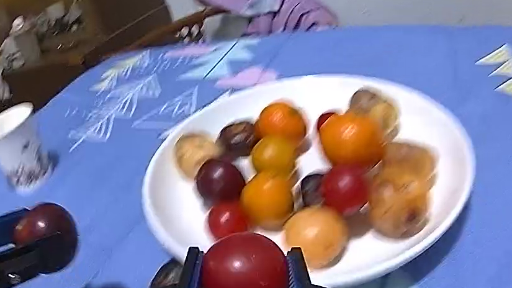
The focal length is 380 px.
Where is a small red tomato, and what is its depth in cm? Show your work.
Pixel: (345, 183)
Opposite edges: (345, 165), (345, 214)
Span in the image = 214 - 165 = 49 px
Real span ≈ 3.0 cm
Distance from the camera = focal length * real span / span in the image = 380 * 3.0 / 49 = 23.3 cm
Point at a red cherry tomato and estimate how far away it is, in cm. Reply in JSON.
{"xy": [245, 270], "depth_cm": 11.2}
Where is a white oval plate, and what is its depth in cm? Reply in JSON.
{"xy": [173, 205], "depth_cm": 29.3}
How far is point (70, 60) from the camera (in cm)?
109.8
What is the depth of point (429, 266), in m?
0.222
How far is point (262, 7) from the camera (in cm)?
106.7
